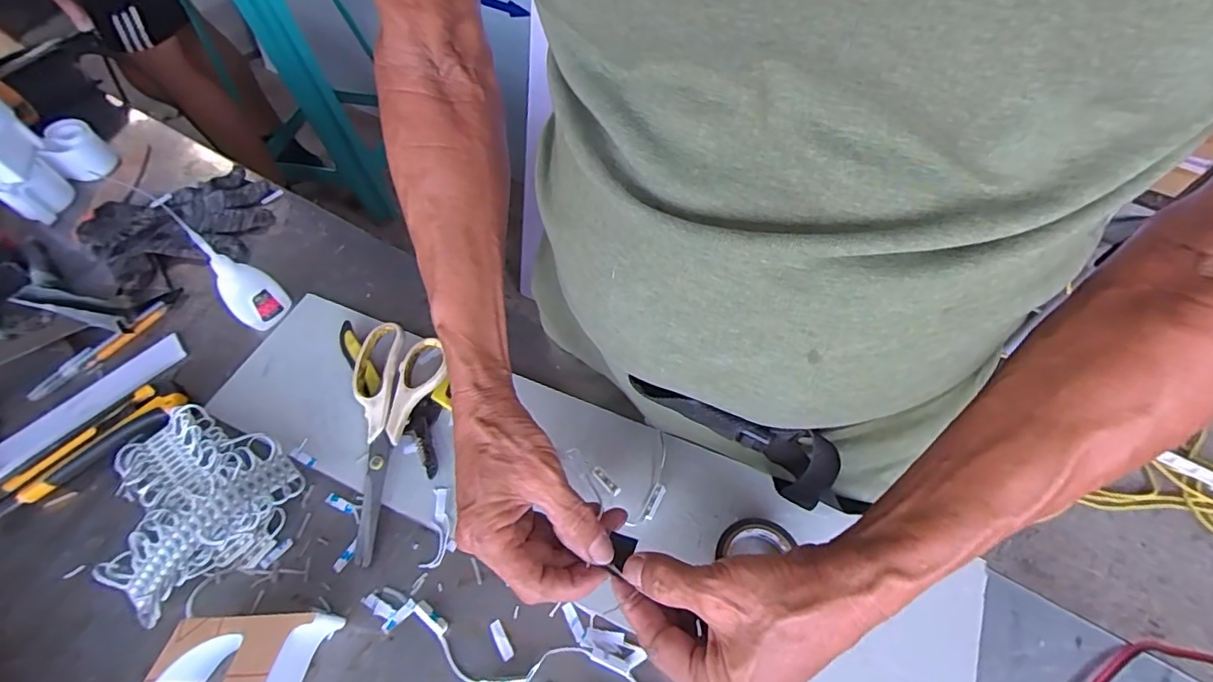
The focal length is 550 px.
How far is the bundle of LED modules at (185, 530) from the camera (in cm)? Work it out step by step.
Edges: (96, 581), (276, 444)
Physical size ≈ 17.3 cm
Size in the image = sqrt((276 - 96)^2 + (581 - 444)^2) = 226 px
Distance = focal length * physical size / size in the image = 550 * 17.3 / 226 = 42.1 cm
